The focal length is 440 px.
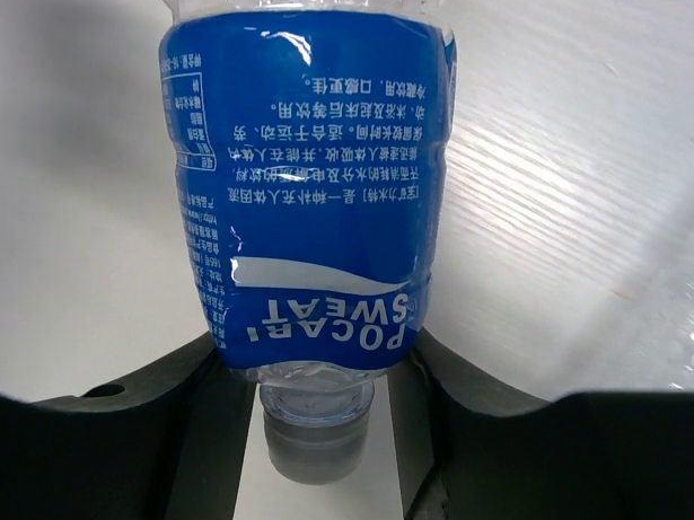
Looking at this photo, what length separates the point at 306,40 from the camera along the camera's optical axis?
0.07 metres

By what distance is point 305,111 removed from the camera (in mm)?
71

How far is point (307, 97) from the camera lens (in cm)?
7.0

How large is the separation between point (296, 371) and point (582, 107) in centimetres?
17.7

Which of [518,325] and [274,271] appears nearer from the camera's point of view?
[274,271]

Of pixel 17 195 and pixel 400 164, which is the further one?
pixel 17 195

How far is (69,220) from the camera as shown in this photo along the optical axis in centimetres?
26.0

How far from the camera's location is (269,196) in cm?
7.6

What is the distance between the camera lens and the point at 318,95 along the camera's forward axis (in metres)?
0.07

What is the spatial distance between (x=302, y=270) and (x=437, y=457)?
3.8 centimetres

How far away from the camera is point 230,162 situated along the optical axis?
7.5 cm

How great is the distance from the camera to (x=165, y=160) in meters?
0.24

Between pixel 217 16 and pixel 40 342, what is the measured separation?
273 millimetres

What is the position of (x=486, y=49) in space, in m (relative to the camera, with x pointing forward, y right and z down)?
(0.201, 0.064, -0.096)

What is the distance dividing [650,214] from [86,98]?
0.982 ft

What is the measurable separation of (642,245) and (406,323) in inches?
5.93

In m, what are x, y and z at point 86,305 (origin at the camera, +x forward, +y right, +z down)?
(0.258, -0.155, 0.027)

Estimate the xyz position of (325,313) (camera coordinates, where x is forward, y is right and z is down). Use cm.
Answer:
(8.3, -0.4, 1.0)

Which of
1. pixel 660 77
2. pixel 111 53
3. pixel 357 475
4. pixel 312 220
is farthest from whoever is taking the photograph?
pixel 111 53

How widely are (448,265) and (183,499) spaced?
0.515ft

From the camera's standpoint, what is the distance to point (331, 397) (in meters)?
0.10

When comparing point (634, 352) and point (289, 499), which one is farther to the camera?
point (289, 499)

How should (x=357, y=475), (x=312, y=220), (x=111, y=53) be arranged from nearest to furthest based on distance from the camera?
(x=312, y=220)
(x=357, y=475)
(x=111, y=53)
